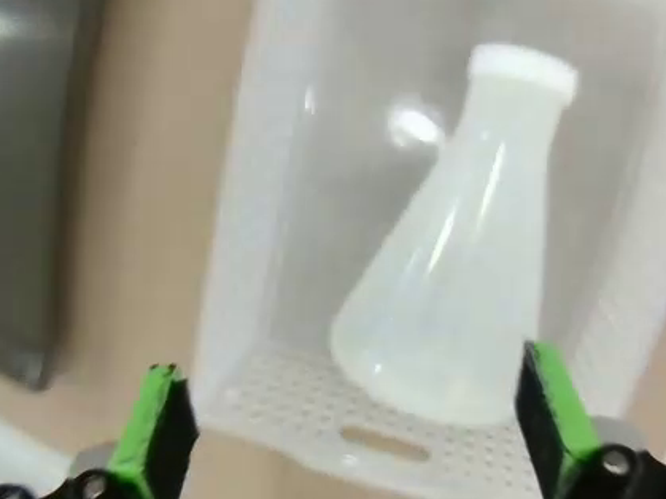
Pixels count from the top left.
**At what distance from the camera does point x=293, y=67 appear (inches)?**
11 in

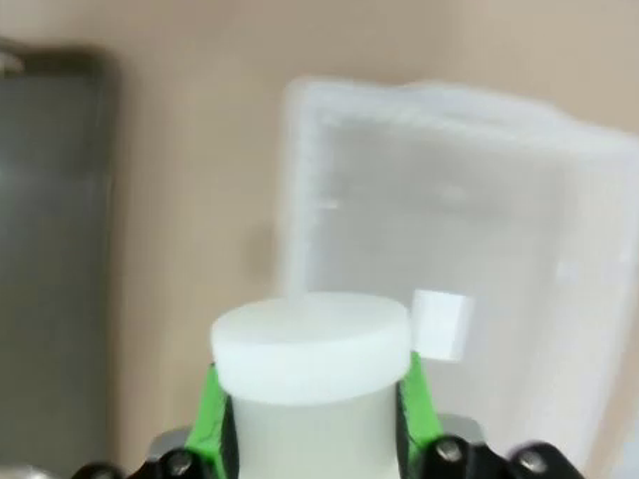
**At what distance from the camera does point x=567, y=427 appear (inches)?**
14 in

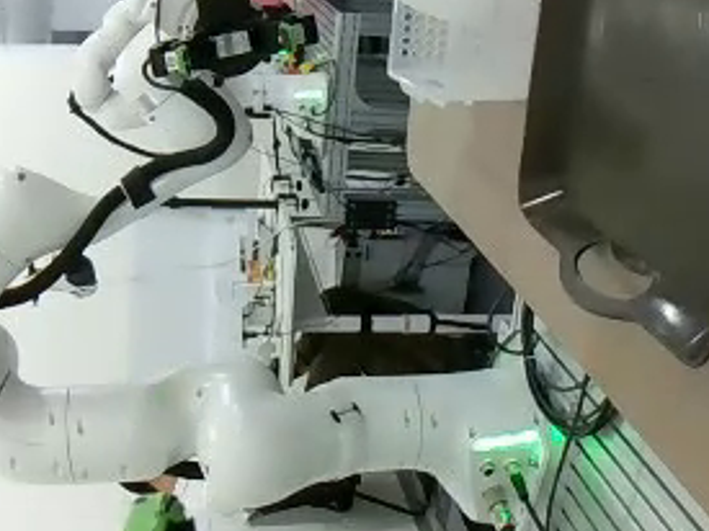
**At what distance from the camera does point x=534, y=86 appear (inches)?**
26 in

